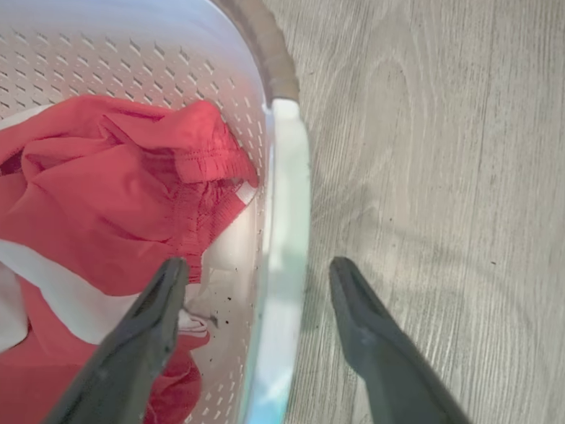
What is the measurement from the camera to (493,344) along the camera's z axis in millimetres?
247

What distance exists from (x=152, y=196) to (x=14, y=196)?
0.077m

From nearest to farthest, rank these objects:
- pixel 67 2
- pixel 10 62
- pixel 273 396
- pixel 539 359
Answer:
pixel 273 396, pixel 67 2, pixel 10 62, pixel 539 359

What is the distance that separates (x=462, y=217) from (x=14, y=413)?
0.296 m

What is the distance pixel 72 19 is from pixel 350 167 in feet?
0.618

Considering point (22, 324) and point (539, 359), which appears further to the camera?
point (539, 359)

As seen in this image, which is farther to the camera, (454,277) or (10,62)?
(454,277)

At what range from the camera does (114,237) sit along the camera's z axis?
0.194 metres

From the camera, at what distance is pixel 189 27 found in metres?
0.141

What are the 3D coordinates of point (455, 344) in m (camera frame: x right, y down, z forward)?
(0.115, 0.089, 0.248)

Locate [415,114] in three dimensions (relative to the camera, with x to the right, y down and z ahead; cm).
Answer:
(9.5, -7.0, 26.3)

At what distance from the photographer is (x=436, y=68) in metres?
0.266

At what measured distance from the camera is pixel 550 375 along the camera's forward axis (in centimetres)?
24.6

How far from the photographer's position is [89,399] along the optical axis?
0.062 metres

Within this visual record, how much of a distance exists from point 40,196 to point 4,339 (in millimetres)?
82

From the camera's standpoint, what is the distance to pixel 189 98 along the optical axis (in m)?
0.193

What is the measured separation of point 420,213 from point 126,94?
8.16 inches

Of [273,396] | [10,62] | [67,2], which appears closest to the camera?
[273,396]

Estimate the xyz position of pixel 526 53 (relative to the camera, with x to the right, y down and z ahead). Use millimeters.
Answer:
(177, -115, 267)

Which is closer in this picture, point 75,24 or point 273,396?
point 273,396

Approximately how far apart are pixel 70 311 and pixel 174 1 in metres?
0.145

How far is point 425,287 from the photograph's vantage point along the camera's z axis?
252 millimetres

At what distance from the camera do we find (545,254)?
0.829ft
